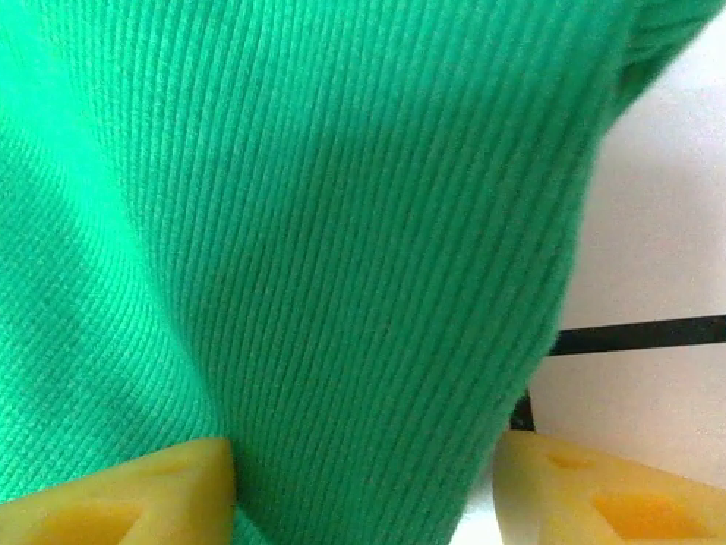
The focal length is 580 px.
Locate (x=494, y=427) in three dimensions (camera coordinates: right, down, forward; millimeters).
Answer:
(17, 20, 77)

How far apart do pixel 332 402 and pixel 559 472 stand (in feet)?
0.105

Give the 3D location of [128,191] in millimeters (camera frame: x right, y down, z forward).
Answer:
(-38, -13, 92)

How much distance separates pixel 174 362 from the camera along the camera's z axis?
0.337ft

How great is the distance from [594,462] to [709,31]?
0.062 metres

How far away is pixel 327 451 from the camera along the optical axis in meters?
0.087

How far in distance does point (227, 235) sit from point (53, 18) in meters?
0.046

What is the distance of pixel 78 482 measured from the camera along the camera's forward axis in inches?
2.94

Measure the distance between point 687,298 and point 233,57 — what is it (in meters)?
0.074

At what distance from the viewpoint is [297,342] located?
8.6 cm

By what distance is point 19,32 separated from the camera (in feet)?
0.317

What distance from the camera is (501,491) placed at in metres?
0.091

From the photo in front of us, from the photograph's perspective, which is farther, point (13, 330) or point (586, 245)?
point (13, 330)

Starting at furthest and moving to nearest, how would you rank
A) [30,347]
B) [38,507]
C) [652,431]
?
[30,347], [652,431], [38,507]

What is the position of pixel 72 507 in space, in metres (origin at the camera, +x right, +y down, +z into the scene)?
(-0.036, 0.029, 0.070)

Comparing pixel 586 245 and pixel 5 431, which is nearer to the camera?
pixel 586 245

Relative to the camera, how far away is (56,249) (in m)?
0.109

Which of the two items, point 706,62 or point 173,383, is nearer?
point 706,62

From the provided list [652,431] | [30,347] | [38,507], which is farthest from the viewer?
[30,347]

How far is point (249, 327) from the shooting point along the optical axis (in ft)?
0.290

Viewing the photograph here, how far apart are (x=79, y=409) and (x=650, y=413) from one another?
0.327 ft

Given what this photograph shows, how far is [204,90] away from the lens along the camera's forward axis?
8.1cm

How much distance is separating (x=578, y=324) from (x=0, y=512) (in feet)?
0.271
